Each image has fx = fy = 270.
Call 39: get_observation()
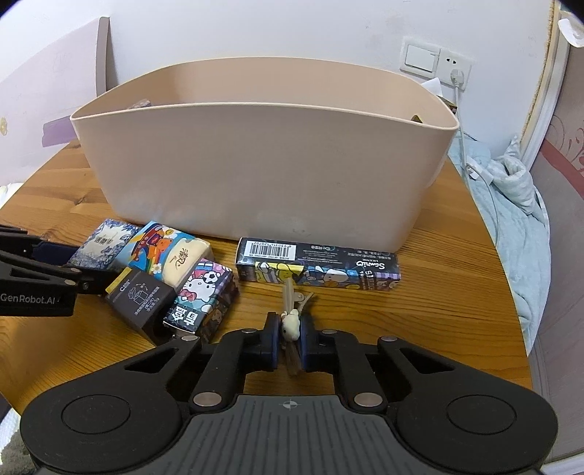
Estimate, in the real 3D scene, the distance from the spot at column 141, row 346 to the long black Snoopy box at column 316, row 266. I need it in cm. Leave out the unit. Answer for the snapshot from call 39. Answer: 13.1
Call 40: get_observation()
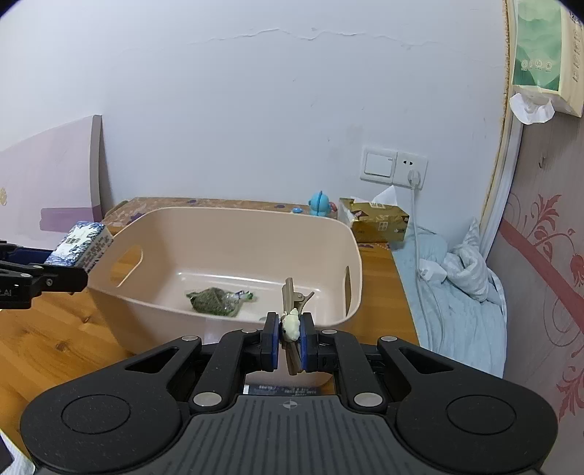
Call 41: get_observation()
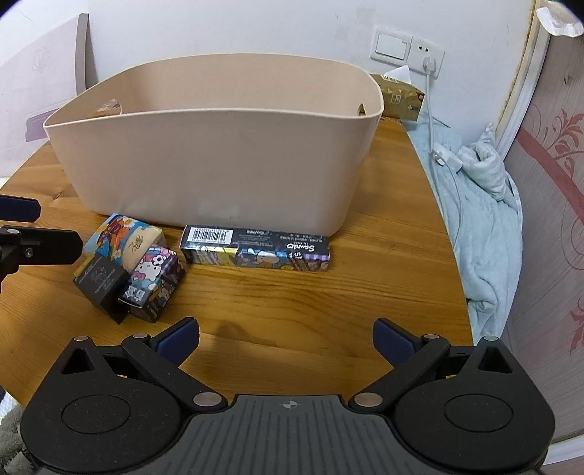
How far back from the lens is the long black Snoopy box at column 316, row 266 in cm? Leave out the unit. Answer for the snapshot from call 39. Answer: 17.8
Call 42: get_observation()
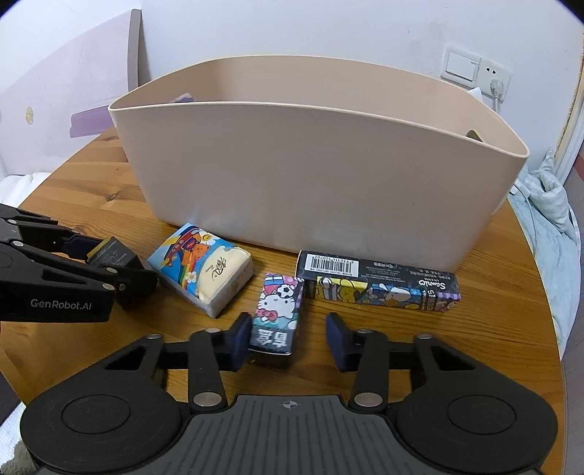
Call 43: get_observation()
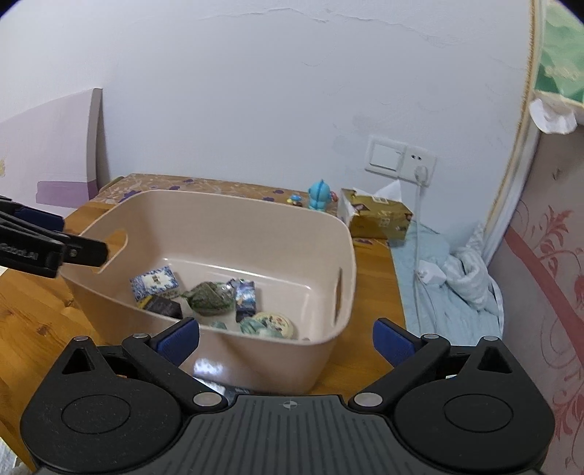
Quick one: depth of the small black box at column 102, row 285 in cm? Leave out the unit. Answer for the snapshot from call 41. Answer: 15.7
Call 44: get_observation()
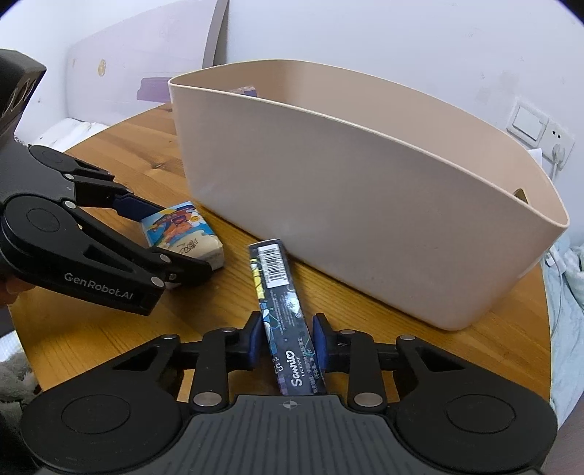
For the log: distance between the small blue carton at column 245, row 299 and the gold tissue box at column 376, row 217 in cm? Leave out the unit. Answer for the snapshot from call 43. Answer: 30.4
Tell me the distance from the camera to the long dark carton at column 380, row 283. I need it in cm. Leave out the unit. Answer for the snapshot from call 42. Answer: 16.4
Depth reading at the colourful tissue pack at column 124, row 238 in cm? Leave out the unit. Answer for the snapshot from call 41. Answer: 19.6
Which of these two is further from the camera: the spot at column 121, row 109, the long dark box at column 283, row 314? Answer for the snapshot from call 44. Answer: spot at column 121, row 109
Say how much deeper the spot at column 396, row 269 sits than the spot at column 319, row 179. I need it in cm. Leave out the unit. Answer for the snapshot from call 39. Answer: 2.9
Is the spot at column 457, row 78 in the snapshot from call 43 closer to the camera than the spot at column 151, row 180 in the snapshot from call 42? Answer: no
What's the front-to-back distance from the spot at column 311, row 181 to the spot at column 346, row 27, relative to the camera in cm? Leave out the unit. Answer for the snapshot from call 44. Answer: 31.8
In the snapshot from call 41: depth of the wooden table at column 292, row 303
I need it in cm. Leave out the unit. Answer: 19.6
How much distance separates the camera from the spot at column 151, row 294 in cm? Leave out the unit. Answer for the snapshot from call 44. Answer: 11.2
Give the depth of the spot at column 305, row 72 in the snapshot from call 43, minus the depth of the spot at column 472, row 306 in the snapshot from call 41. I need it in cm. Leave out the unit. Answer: 15.0
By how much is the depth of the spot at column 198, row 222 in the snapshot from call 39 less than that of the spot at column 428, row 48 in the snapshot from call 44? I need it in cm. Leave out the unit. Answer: 20.5
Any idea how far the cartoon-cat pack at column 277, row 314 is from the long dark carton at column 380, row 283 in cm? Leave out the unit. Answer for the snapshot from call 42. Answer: 6.6
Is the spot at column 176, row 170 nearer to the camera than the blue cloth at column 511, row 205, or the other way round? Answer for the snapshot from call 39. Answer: spot at column 176, row 170
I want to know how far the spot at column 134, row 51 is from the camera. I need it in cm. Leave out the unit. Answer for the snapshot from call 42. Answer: 50.9
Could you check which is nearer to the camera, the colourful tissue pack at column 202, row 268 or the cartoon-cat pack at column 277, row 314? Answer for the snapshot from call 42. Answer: cartoon-cat pack
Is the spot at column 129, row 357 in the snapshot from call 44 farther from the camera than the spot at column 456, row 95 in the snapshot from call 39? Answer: no
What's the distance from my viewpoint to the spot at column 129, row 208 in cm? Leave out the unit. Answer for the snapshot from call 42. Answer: 25.5
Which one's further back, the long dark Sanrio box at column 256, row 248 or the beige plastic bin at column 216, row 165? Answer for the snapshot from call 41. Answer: long dark Sanrio box
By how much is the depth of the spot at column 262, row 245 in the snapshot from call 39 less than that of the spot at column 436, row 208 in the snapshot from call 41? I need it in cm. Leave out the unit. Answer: 9.6
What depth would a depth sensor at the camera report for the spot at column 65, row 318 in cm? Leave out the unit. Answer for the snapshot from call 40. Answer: 32.0
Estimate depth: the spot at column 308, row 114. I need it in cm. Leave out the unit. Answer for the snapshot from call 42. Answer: 11.0
